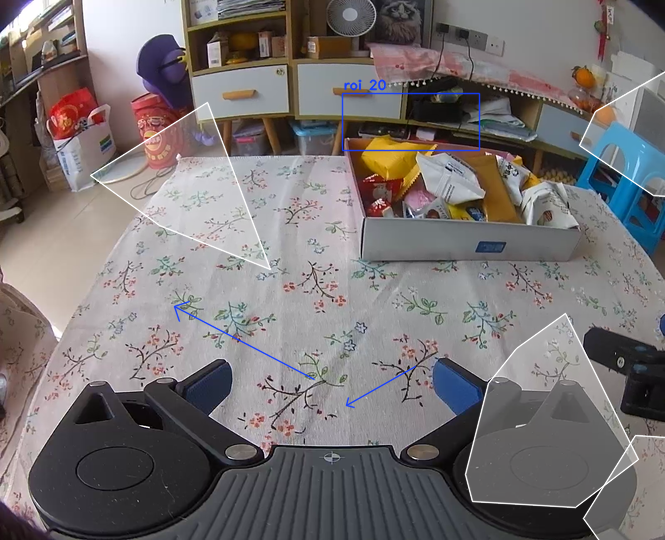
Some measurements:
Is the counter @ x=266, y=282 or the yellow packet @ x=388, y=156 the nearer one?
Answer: the counter
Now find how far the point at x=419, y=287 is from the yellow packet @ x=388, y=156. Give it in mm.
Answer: approximately 151 mm
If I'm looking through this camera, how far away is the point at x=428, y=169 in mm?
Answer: approximately 277 mm
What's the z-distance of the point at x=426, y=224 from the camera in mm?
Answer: approximately 247 mm
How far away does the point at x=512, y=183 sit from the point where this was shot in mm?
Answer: approximately 286 mm
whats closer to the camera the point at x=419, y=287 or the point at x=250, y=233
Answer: the point at x=419, y=287
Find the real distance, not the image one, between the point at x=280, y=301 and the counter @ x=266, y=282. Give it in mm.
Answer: approximately 25 mm
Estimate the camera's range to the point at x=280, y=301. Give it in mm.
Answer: approximately 249 mm
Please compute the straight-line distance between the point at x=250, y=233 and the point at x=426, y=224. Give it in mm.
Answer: approximately 175 mm
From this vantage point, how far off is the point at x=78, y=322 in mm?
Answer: approximately 227 mm
